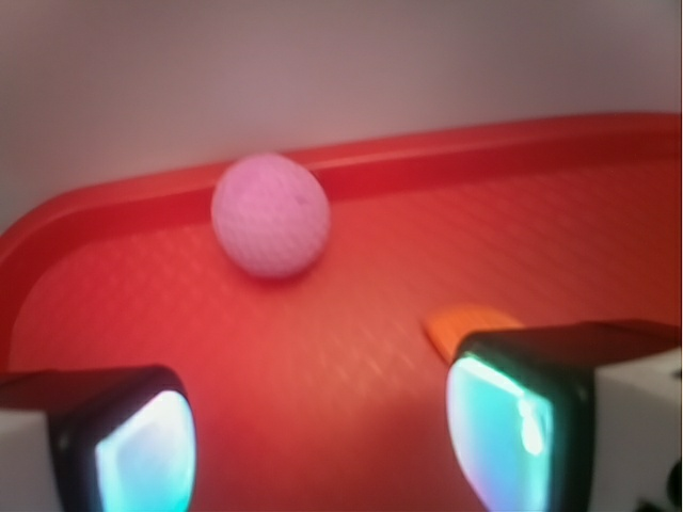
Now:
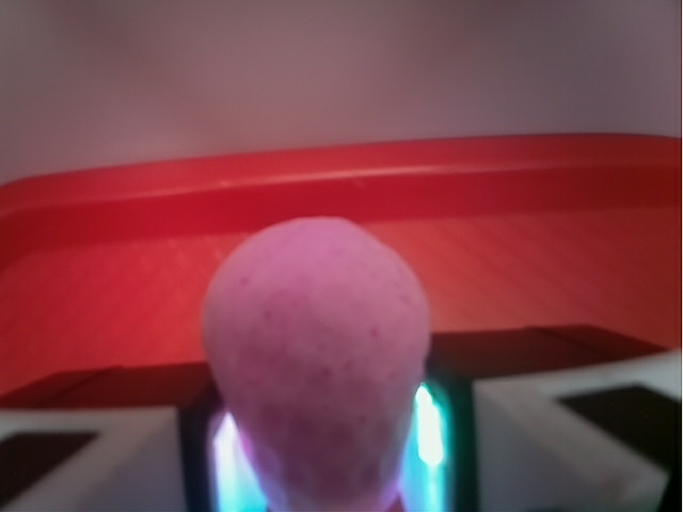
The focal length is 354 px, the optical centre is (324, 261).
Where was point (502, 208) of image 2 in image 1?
[435, 178]
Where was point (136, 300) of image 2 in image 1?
[165, 264]
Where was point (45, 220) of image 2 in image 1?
[91, 213]
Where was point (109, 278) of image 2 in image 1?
[144, 251]
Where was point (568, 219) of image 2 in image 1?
[488, 182]
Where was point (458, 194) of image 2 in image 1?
[400, 170]
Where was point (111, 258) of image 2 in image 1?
[145, 237]
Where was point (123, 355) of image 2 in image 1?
[157, 304]
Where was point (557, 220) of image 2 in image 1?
[479, 184]
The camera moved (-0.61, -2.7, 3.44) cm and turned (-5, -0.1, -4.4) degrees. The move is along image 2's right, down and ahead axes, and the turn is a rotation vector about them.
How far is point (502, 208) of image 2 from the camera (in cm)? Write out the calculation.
Match in image 1: (435, 178)
Lens distortion: small
Without the rotation = (435, 178) rotated by (5, 0.1, 4.4) degrees = (446, 154)
Disparity in x = 446 − 502 = -56 px
Pixels from centre = 446 − 324 = 122 px
Depth = (focal length × move right − pixels from centre × move ahead) / disparity = (354 × (-0.61) − 122 × 3.44) / (-56) = (-215.94 − 419.68) / (-56) = -635.62 / (-56) = 11.4 cm
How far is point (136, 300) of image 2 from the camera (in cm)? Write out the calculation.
Match in image 1: (165, 264)
Lens distortion: small
Without the rotation = (165, 264) rotated by (5, 0.1, 4.4) degrees = (166, 221)
Disparity in y = 221 − 300 = -79 px
Pixels from centre = 221 − 261 = -40 px
Depth = (focal length × move down − pixels from centre × move ahead) / disparity = (354 × (-2.7) − (-40) × 3.44) / (-79) = (-955.8 − (-137.6)) / (-79) = -818.2 / (-79) = 10.4 cm
